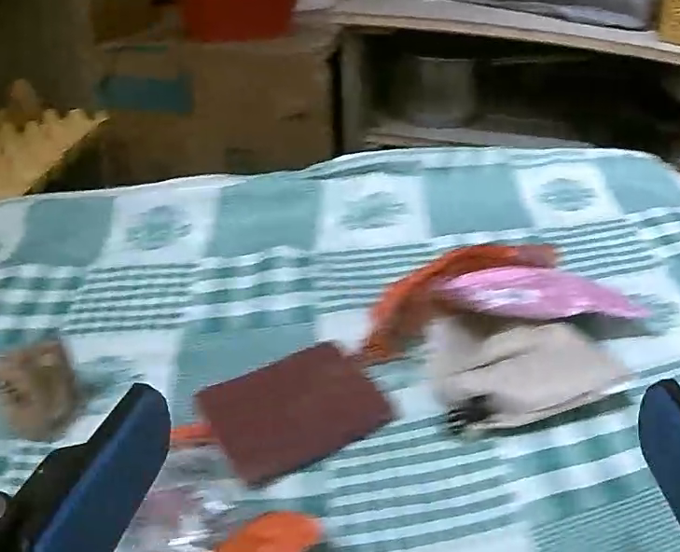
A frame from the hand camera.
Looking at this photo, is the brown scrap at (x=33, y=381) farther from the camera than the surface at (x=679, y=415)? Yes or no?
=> yes
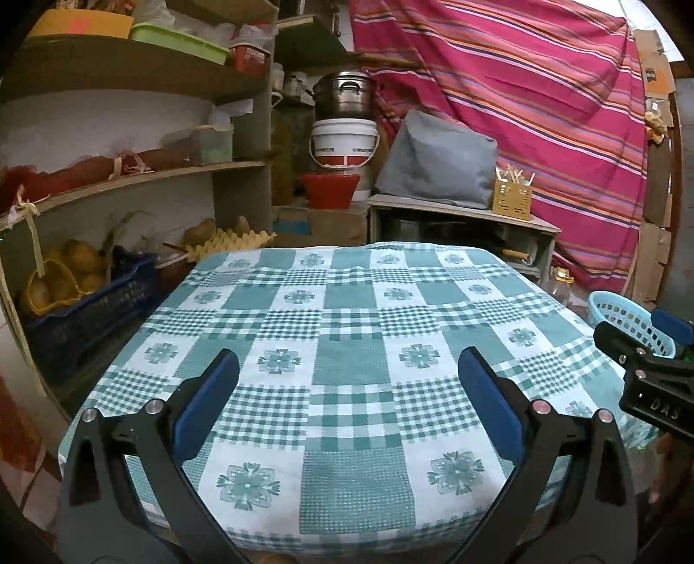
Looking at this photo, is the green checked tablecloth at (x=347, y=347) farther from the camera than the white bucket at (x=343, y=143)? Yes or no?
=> no
